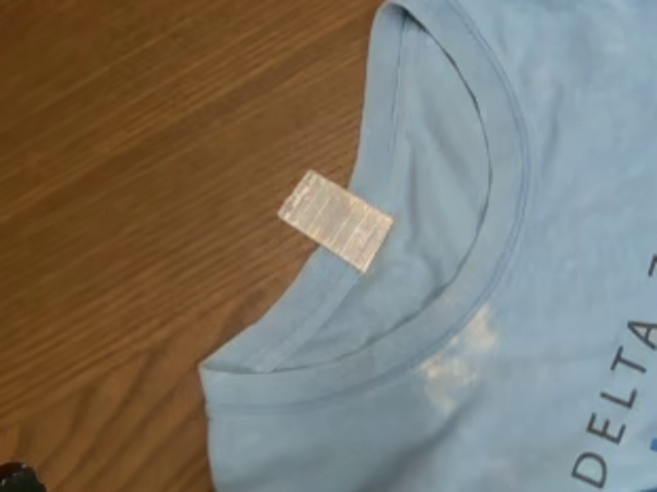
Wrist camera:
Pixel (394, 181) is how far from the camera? Approximately 312 mm.
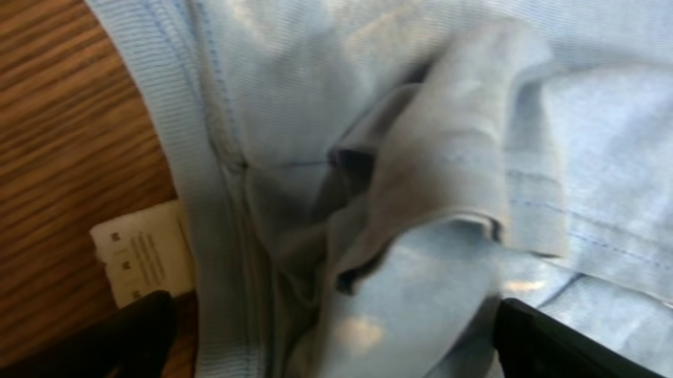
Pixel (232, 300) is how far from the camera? Approximately 103 mm.
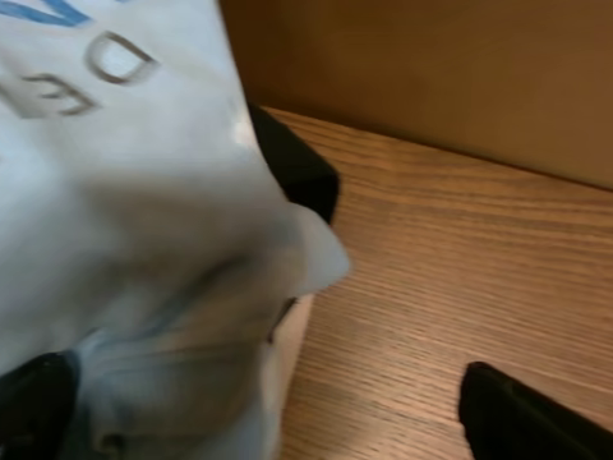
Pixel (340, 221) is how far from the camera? Approximately 274 mm.
